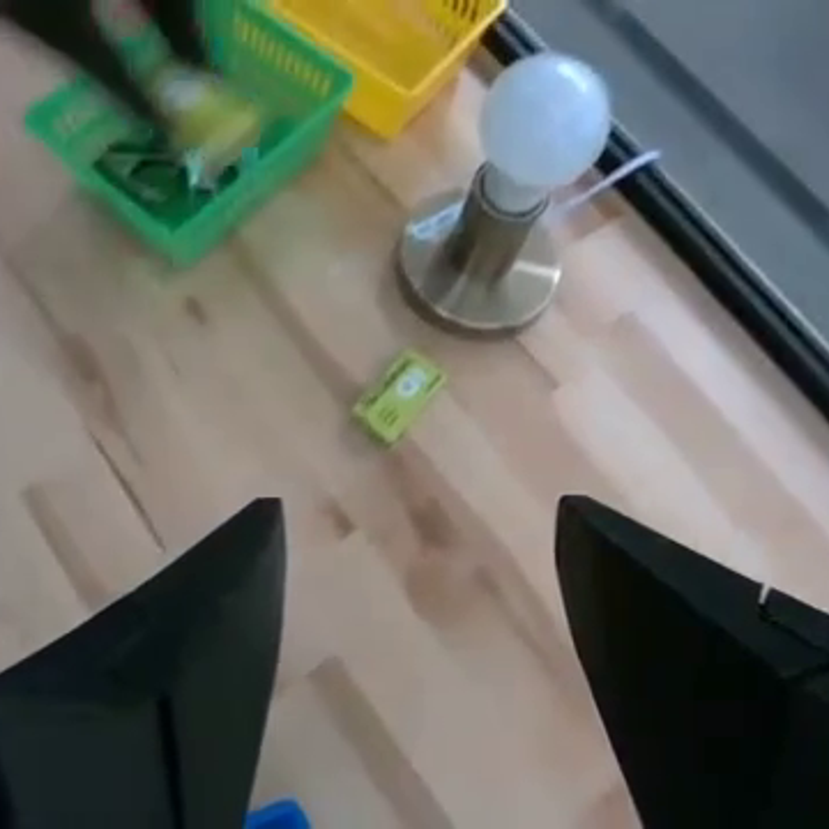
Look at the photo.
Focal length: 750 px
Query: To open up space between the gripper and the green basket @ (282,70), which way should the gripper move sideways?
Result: right
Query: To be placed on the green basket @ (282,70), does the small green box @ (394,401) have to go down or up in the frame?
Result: up
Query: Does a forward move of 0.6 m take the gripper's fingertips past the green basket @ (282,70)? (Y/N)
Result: Y
